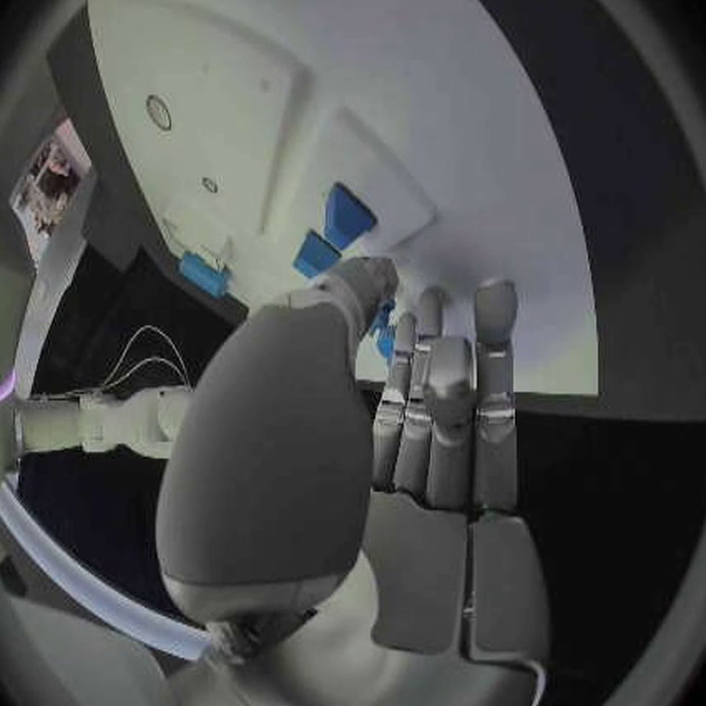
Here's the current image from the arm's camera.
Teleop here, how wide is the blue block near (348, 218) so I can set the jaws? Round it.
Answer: 2cm.
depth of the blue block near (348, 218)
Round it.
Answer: 9cm.
